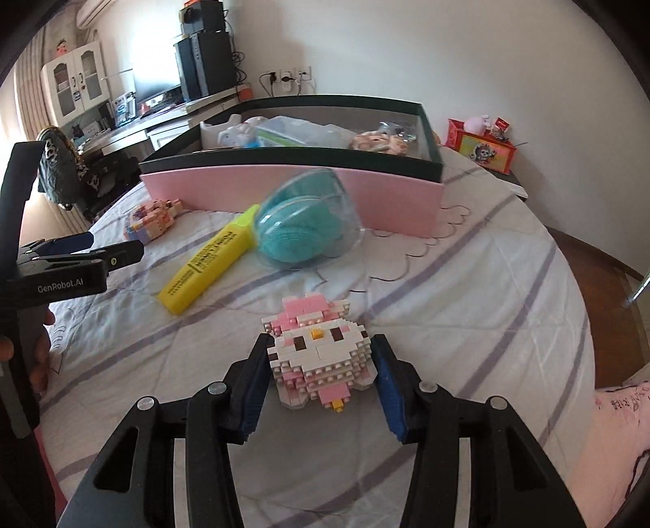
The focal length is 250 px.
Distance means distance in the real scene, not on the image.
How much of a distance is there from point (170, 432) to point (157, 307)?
107 millimetres

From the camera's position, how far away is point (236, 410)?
6.8 centimetres

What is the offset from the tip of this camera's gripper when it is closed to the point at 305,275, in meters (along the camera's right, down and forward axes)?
(-0.010, -0.038, 0.026)

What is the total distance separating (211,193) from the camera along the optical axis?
0.197 m

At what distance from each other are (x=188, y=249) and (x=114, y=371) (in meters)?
0.110

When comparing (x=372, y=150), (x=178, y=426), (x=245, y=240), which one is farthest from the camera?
(x=372, y=150)

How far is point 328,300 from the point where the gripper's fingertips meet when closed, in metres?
0.028

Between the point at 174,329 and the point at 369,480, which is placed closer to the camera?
the point at 369,480

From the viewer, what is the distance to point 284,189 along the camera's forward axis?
0.140 m

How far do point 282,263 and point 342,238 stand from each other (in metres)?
0.043

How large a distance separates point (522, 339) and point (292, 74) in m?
1.460

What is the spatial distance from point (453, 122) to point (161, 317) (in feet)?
4.501

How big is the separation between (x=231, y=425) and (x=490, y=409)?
0.268ft

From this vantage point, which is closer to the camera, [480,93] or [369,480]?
[369,480]

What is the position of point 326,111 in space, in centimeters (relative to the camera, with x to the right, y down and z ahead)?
(1.0, -25.1, 31.6)

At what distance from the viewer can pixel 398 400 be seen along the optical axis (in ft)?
0.235

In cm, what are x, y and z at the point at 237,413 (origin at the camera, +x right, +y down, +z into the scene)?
(-2.6, 4.2, 6.7)

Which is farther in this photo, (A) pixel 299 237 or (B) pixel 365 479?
(A) pixel 299 237

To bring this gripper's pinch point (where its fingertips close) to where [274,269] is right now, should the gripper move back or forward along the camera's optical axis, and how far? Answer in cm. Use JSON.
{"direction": "forward", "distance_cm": 3.0}

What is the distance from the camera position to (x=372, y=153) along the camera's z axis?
13.9 centimetres

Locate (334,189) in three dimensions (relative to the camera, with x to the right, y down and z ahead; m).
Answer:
(0.009, -0.052, 0.141)

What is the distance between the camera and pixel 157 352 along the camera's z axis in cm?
12.2

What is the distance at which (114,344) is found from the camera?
12.3 cm

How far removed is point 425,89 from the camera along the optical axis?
35.45 inches

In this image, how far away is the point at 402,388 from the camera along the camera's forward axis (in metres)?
0.076

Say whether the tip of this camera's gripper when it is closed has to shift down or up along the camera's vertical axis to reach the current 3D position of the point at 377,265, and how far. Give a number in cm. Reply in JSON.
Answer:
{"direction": "up", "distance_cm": 4.4}

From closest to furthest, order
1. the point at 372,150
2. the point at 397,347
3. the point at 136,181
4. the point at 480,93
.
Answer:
the point at 397,347
the point at 372,150
the point at 480,93
the point at 136,181
